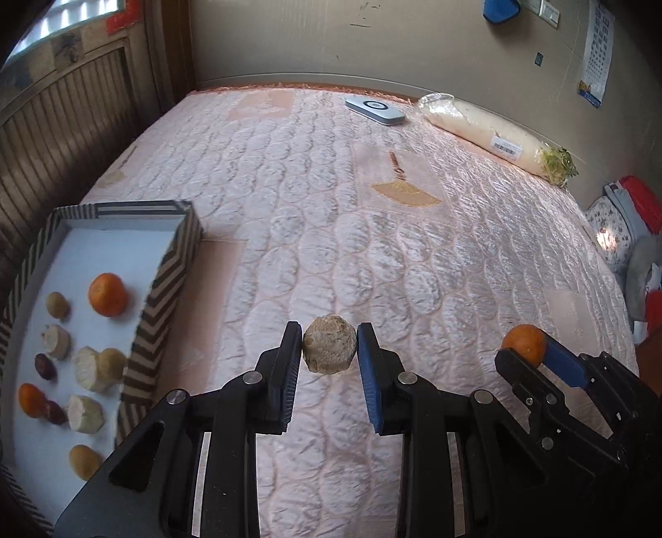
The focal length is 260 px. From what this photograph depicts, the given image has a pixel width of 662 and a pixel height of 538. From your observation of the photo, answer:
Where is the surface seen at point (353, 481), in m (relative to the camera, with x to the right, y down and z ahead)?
(0.015, 0.123, 0.111)

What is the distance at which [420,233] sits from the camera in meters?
0.221

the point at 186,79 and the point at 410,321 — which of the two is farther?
the point at 186,79

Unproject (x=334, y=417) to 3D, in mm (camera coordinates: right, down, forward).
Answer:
(4, 87, 134)

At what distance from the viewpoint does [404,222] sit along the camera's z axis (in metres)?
0.229

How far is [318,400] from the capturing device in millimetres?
139

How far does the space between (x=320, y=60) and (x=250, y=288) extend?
26.42 inches

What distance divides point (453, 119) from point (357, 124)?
164 millimetres

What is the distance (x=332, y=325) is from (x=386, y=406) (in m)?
0.053

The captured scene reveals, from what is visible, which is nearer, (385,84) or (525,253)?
(525,253)

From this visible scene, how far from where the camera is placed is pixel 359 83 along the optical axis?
0.567 m

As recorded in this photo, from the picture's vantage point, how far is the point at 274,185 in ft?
0.791

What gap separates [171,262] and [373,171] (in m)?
0.224

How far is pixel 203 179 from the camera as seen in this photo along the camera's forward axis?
0.791ft

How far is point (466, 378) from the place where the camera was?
0.491 feet

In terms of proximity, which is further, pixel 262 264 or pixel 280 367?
pixel 262 264

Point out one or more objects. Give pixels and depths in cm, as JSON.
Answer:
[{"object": "orange", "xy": [523, 343], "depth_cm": 11.4}, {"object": "long wrapped white radish", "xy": [492, 137], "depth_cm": 31.4}, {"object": "striped box", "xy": [165, 285], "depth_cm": 14.4}, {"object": "rough beige round fruit", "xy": [329, 350], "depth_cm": 11.3}]

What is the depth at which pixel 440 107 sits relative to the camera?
329 mm
